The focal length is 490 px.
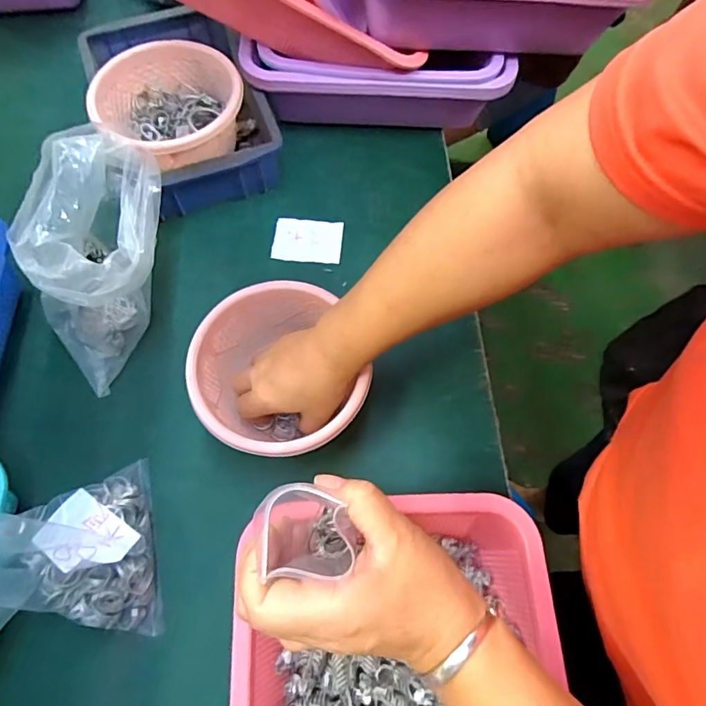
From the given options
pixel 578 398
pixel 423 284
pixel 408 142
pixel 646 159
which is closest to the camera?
pixel 646 159

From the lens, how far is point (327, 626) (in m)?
0.219

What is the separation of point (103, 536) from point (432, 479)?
0.944 ft

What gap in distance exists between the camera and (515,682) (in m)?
0.218

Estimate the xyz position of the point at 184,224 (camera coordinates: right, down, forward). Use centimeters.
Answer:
(-19.4, -14.8, 56.3)

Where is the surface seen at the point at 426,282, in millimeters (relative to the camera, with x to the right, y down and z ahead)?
(46, -44, 307)

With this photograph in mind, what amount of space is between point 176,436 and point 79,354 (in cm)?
13.5

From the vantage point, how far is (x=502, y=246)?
0.917 feet

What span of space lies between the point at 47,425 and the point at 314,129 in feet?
1.479

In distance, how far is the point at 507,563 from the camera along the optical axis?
38.3 centimetres

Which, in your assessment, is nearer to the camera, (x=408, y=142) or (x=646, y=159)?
(x=646, y=159)

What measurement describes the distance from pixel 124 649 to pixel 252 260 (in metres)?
0.383

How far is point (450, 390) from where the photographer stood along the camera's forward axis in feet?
1.592

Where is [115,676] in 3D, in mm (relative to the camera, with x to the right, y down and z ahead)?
(-191, 260, 392)

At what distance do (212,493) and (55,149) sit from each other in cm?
33.4

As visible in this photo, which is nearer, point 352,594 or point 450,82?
point 352,594

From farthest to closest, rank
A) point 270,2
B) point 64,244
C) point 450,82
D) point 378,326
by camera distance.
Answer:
point 450,82 > point 270,2 > point 64,244 > point 378,326

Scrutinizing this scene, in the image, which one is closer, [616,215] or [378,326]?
[616,215]

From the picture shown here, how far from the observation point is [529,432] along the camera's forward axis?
1.244 metres

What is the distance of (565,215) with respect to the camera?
0.257 m

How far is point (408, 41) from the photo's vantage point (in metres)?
0.497

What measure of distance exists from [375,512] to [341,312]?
167 mm

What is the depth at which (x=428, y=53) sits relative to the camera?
515 mm
